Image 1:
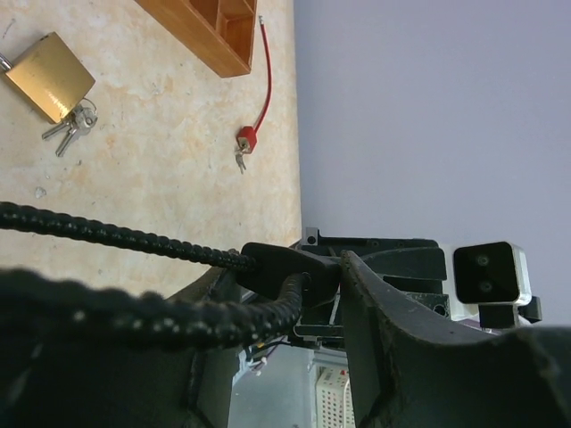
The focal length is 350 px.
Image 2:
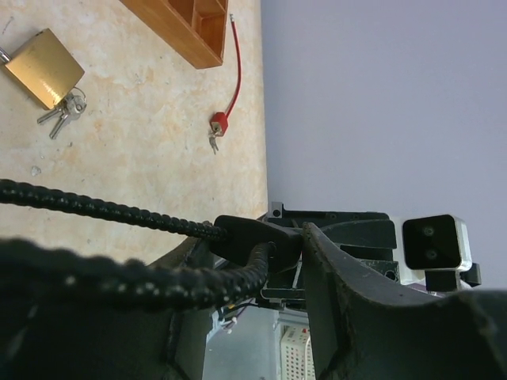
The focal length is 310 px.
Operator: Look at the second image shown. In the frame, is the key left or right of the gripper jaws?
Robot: left
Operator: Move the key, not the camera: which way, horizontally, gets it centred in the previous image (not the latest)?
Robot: right
